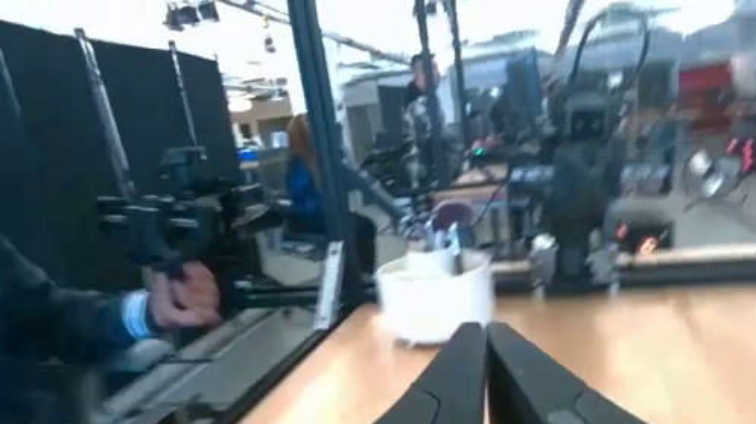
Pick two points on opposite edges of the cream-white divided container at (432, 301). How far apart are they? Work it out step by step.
True size ≈ 14.4 cm
Edges: (380, 304), (493, 293)
Size in pixels = √((493 - 380)² + (304 - 293)²) = 114 px
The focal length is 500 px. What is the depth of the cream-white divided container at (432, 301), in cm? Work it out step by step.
Distance from the camera = focal length × true size / size in pixels = 500 × 14.4 / 114 = 63.2 cm
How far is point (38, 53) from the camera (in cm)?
205.7
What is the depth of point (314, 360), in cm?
63.9
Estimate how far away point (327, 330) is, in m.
0.724
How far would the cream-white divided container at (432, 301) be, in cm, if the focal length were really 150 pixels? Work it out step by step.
Distance from the camera = focal length × true size / size in pixels = 150 × 14.4 / 114 = 18.9 cm
